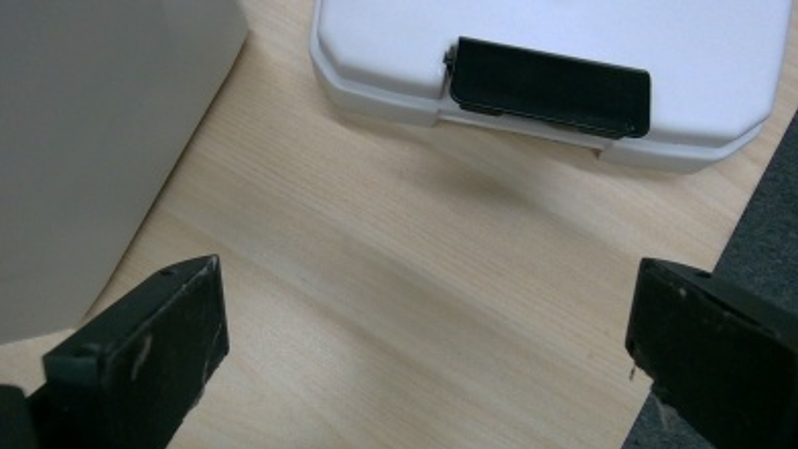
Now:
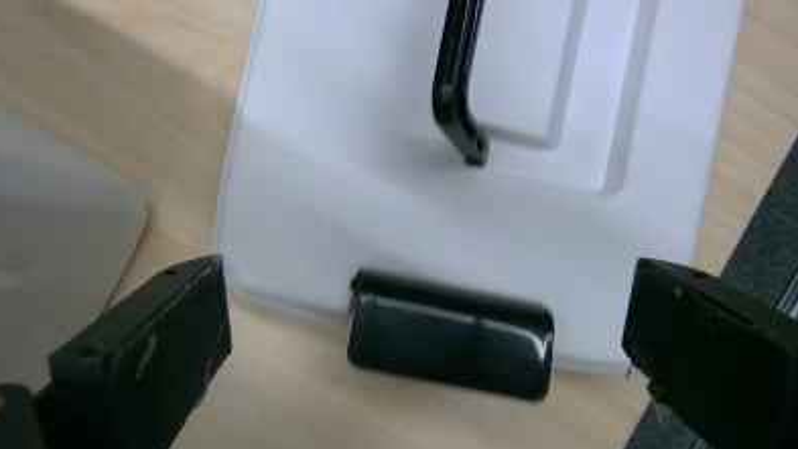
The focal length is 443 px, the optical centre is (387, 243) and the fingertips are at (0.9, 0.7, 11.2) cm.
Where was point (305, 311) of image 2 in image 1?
[397, 95]
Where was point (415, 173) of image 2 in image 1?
out of view
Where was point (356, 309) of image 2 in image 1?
[453, 72]
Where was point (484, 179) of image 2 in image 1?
out of view
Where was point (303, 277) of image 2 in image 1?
[399, 50]
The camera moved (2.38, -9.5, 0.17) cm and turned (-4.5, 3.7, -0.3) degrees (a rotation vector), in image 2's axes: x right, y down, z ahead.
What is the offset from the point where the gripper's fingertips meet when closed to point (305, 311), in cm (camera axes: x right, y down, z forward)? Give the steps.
In image 1: (397, 95)
Lens distortion: small
With the camera's turn undone = (397, 95) rotated by (4.5, -3.7, 0.3) degrees = (369, 55)
Disparity in y = 55 - 311 = -256 px
Pixels from centre = 55 - 243 = -188 px
Depth = (focal length * move down - pixels from centre * move ahead) / disparity = (443 * (-9.5) - (-188) * 0.17) / (-256) = (-4208.5 - (-31.96)) / (-256) = -4176.54 / (-256) = 16.3 cm
Right of the camera = (x - centre x) * depth / focal length = (305 - 387) * 16.3 / 443 = -3.0 cm
Down from the camera = (y - centre y) * depth / focal length = (311 - 243) * 16.3 / 443 = 2.5 cm
Offset = (right, down, depth) - fingertips = (-3.0, 2.5, 16.3) - (0.9, 0.7, 11.2) = (-3.9, 1.8, 5.1) cm
Between the fingers? no
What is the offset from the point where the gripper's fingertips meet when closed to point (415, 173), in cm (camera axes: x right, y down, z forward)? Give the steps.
In image 1: out of view, so can't triangulate
Depth by eye ≈ 15.6 cm
Right of the camera = (x - centre x) * depth / focal length = (415 - 387) * 15.6 / 443 = 1.0 cm
Down from the camera = (y - centre y) * depth / focal length = (173 - 243) * 15.6 / 443 = -2.5 cm
Offset = (right, down, depth) - fingertips = (1.0, -2.5, 15.6) - (0.9, 0.7, 11.2) = (0.1, -3.2, 4.4) cm
Between the fingers? no
